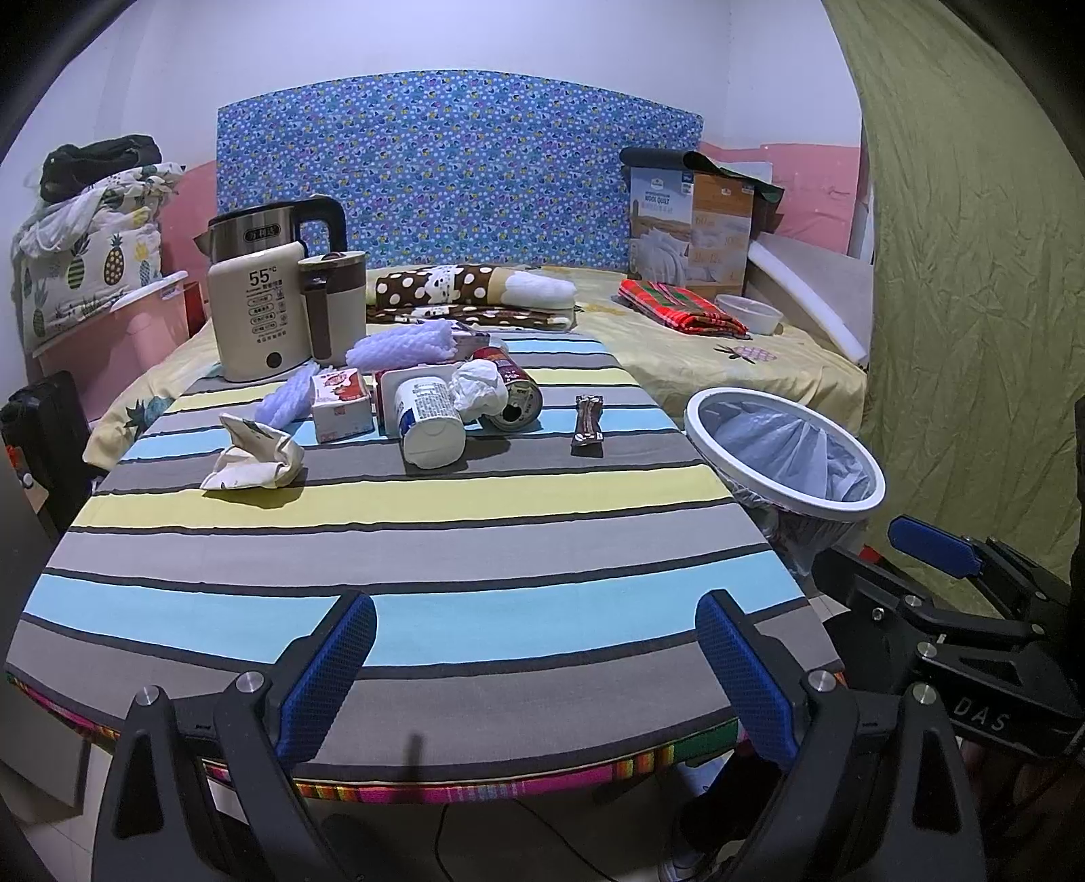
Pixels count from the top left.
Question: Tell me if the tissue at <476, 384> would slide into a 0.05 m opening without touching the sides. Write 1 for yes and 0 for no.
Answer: 1

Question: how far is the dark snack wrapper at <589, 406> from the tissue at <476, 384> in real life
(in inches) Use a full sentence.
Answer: The dark snack wrapper at <589, 406> lies at a distance from the tissue at <476, 384> of about 5.0 in.

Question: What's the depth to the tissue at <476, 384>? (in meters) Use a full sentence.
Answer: From the lens, the tissue at <476, 384> is about 0.295 m away.

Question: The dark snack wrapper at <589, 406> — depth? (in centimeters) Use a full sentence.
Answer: The depth of the dark snack wrapper at <589, 406> is 38.2 cm.

